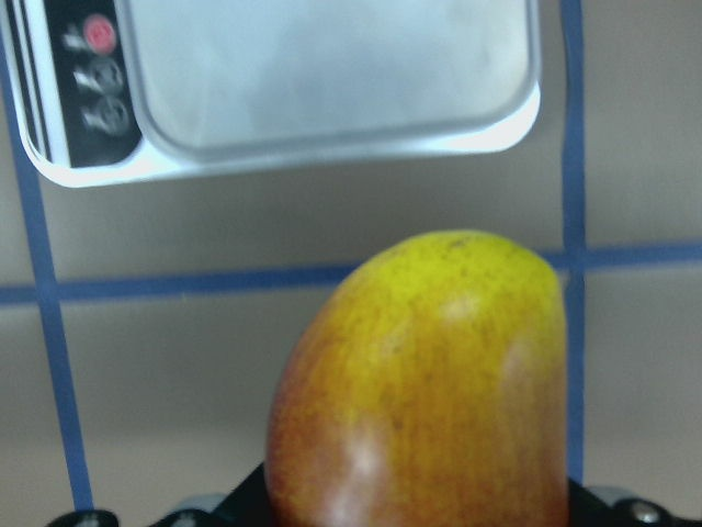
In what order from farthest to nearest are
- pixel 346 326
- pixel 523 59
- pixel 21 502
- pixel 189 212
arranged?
pixel 21 502 > pixel 189 212 > pixel 523 59 > pixel 346 326

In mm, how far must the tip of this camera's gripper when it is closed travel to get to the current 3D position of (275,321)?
98

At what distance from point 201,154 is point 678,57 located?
208 mm

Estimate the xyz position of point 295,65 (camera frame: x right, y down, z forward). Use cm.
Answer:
(-2.4, -8.2, 20.9)

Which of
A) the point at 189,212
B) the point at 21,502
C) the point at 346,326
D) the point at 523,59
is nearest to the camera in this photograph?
the point at 346,326

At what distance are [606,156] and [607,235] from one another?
0.115ft

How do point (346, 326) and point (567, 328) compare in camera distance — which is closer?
point (346, 326)

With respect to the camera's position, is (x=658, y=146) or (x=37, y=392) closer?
(x=658, y=146)

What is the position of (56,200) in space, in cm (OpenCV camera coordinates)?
(-13.6, -3.0, 23.2)

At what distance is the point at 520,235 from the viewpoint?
229mm

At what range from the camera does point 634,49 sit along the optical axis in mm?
215

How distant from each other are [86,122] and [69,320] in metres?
0.093

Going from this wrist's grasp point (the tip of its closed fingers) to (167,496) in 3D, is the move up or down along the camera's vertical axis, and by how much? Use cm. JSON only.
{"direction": "down", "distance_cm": 5.9}

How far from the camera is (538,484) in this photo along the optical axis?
104 millimetres

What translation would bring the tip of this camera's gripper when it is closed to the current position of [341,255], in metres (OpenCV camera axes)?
(-0.018, -0.062, 0.073)

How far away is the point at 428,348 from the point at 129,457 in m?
0.211

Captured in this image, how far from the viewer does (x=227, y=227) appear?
0.762 feet

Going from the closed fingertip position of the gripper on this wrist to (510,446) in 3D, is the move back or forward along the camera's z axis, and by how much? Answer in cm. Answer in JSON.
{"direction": "back", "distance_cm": 5.7}

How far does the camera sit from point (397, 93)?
213mm

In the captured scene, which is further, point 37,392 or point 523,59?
point 37,392

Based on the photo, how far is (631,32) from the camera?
21.4 cm

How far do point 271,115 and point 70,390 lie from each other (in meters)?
0.165

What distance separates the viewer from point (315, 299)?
0.778ft

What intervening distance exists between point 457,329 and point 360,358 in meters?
0.021

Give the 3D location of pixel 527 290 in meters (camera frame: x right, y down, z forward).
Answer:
(0.041, 0.006, 0.120)

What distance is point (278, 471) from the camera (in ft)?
0.361

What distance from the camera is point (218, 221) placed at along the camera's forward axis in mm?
232
